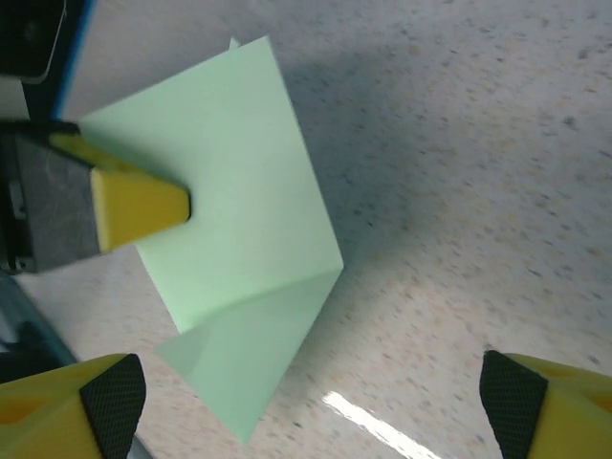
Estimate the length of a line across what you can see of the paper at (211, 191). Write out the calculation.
Actual size ~ 14.6 cm
Edge pixels: (172, 78), (278, 382)
Size in the image = sqrt((278 - 172)**2 + (382 - 78)**2) = 322 px
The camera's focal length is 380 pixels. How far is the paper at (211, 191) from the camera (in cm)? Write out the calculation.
Depth = focal length * actual size / size in the image = 380 * 14.6 / 322 = 17.2 cm
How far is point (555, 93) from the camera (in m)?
0.169
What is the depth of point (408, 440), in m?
0.180
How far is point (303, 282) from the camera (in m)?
0.166
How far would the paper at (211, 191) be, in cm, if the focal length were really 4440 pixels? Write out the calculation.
Depth = focal length * actual size / size in the image = 4440 * 14.6 / 322 = 201.3 cm
